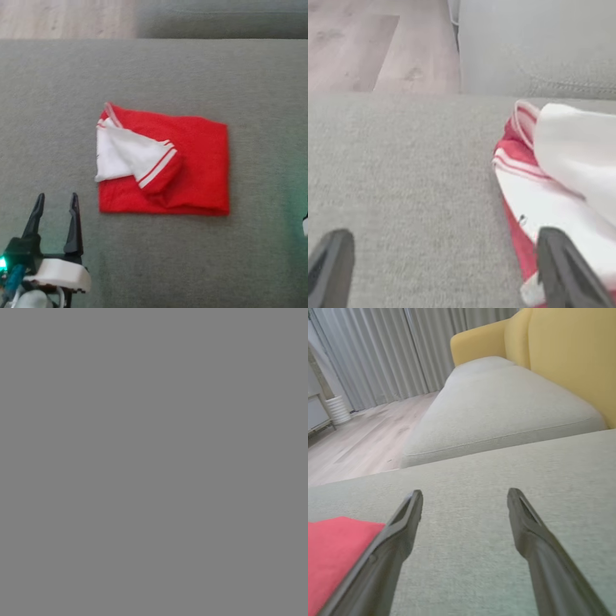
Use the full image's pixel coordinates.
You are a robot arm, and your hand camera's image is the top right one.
* **camera-to-point x=584, y=11 distance:** 81.4 cm
* **measured depth of point x=589, y=80:** 60.6 cm
* **depth to point x=578, y=67:** 62.3 cm
* **sensor-to-point x=538, y=38 distance:** 71.9 cm
